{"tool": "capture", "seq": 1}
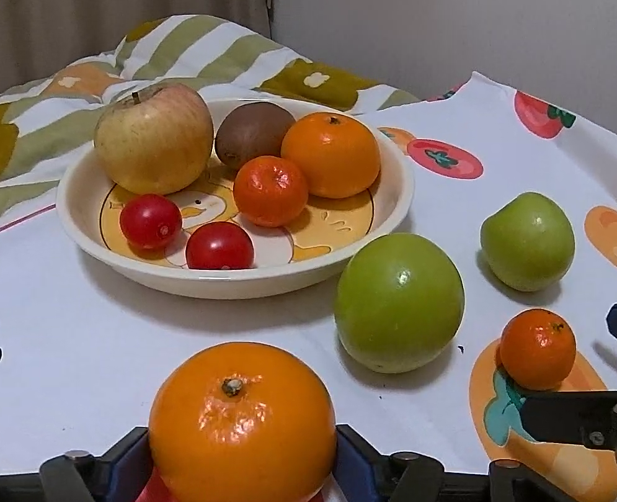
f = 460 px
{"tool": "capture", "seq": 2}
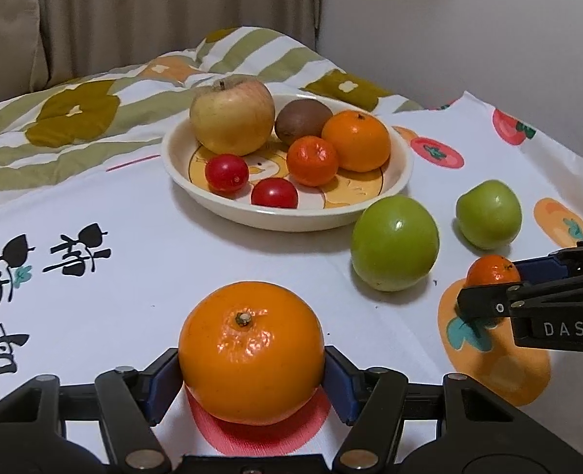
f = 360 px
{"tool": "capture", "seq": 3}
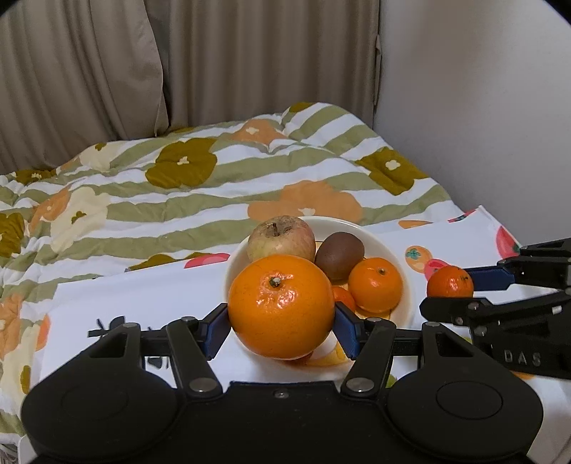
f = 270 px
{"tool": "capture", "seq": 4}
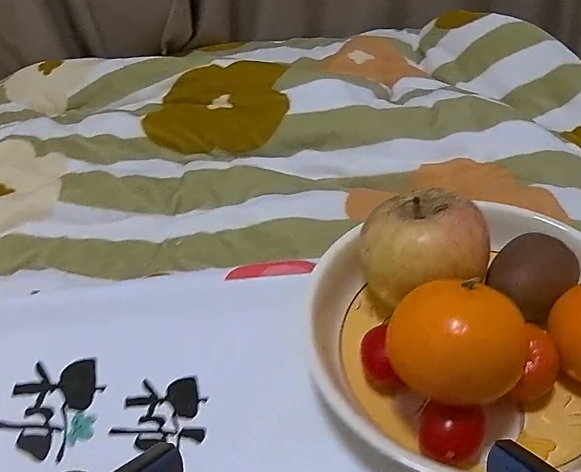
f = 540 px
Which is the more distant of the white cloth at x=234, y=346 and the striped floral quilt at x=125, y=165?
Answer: Of the white cloth at x=234, y=346 and the striped floral quilt at x=125, y=165, the more distant from the viewpoint is the striped floral quilt.
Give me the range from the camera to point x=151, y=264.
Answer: In camera coordinates, point x=151, y=264 has a depth of 66.9 cm.
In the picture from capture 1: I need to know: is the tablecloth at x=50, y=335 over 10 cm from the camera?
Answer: yes
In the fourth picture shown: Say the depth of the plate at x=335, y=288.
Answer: The distance between the lens and the plate at x=335, y=288 is 29.8 cm.
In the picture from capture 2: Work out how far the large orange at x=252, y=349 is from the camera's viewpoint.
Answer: The large orange at x=252, y=349 lies at roughly 11.8 cm from the camera.
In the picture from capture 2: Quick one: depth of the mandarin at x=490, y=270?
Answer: The mandarin at x=490, y=270 has a depth from the camera of 19.8 cm.
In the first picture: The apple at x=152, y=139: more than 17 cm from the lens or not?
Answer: yes
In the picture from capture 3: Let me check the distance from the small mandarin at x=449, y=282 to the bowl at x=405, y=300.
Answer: Measured point to point, the small mandarin at x=449, y=282 and the bowl at x=405, y=300 are 10.1 cm apart.
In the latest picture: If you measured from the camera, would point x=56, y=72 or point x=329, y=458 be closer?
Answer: Looking at point x=56, y=72 and point x=329, y=458, the camera sits closer to point x=329, y=458.
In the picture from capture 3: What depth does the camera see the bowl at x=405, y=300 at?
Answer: The distance between the lens and the bowl at x=405, y=300 is 24.7 cm.
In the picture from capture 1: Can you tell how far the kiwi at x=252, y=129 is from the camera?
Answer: Seen from the camera, the kiwi at x=252, y=129 lies at a depth of 28.0 cm.
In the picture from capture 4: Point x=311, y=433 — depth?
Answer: Seen from the camera, point x=311, y=433 lies at a depth of 25.3 cm.
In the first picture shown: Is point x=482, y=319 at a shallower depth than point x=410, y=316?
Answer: no
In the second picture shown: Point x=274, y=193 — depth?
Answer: Relative to the camera, point x=274, y=193 sits at a depth of 23.2 cm.
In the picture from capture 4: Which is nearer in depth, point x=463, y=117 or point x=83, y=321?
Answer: When point x=463, y=117 and point x=83, y=321 are compared by distance to the camera, the closer is point x=83, y=321.
